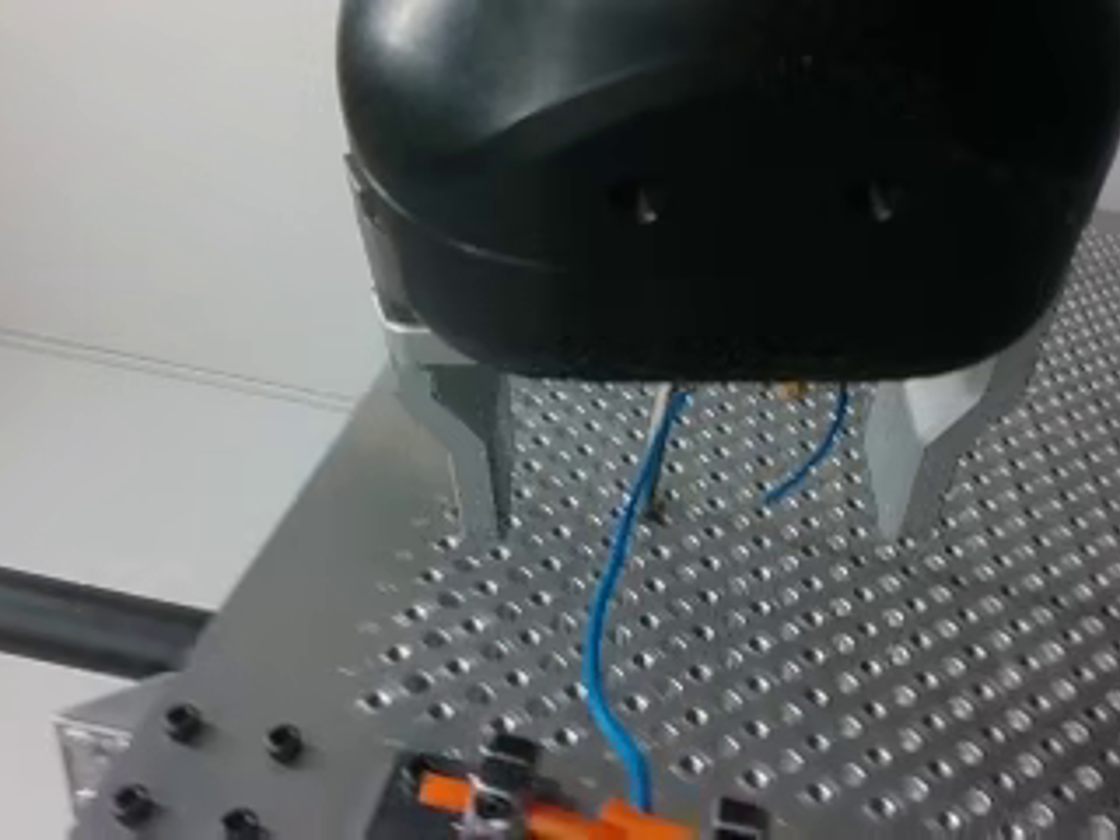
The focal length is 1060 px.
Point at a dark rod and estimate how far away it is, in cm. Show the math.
Pixel: (75, 624)
Opposite edges: (19, 652), (34, 580)
Span in pixels = √((34 - 19)² + (652 - 580)²) = 74 px
True span ≈ 2.6 cm
Depth = focal length × true span / span in pixels = 1060 × 2.6 / 74 = 37.2 cm
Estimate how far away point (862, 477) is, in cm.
47.8
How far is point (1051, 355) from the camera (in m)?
0.611
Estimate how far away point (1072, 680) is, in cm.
39.0
